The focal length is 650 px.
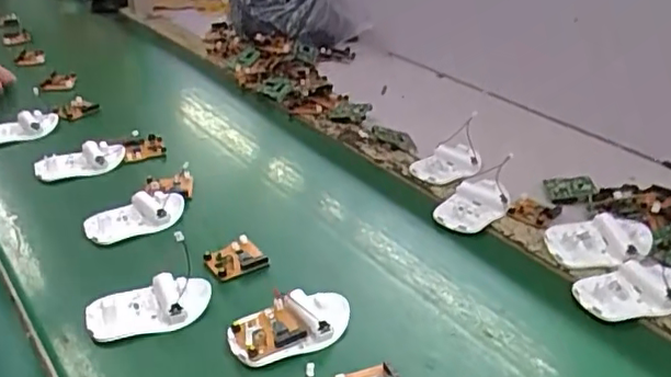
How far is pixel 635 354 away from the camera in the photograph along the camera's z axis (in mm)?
504

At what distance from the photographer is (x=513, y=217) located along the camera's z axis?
665 millimetres

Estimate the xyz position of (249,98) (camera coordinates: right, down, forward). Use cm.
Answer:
(-13.0, -13.6, 97.4)

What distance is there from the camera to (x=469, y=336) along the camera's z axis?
0.517m

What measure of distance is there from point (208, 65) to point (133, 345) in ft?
2.186

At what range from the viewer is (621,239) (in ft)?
2.000

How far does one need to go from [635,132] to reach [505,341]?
4.056 ft

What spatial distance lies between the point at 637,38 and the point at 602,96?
0.491 feet

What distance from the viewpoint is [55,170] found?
29.91 inches

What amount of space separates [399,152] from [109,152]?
0.349 meters

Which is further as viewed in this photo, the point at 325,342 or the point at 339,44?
the point at 339,44

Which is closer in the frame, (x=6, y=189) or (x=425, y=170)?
(x=425, y=170)

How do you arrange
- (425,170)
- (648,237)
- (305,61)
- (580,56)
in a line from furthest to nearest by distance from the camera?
(580,56)
(305,61)
(425,170)
(648,237)

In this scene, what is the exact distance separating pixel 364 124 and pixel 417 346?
0.419 metres

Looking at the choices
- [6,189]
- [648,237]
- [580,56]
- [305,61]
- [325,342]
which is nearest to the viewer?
[325,342]

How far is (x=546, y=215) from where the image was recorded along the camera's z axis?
67.0cm

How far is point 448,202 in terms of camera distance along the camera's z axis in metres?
0.675

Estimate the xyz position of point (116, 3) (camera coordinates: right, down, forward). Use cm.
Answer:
(-47.2, -39.9, 139.6)

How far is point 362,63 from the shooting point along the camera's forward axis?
44.79 inches

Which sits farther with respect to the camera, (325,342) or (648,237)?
(648,237)

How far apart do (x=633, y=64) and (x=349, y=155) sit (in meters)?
0.922

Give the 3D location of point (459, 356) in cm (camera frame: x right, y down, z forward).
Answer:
(9.5, 12.9, 49.5)

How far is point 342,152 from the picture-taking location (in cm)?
83.6
